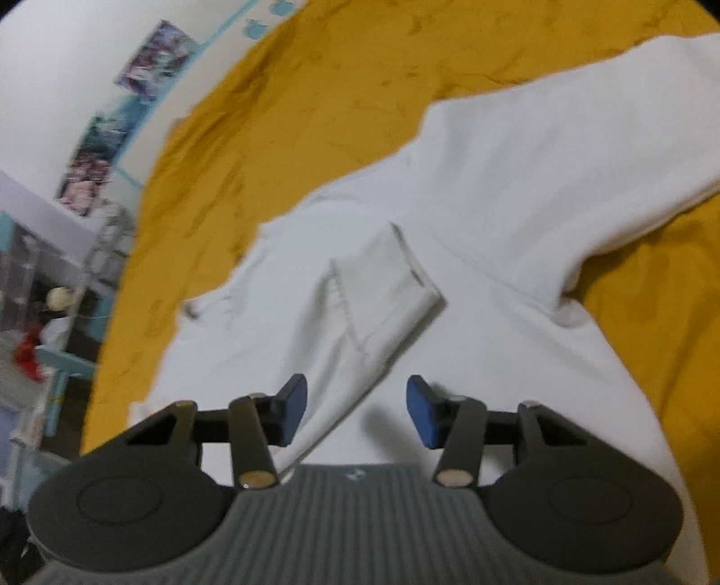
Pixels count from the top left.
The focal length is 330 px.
| shallower of the surface at column 183, row 128 and the white long-sleeved garment at column 518, row 189 | the white long-sleeved garment at column 518, row 189 |
| pixel of the mustard-yellow cover | column 315, row 113 |
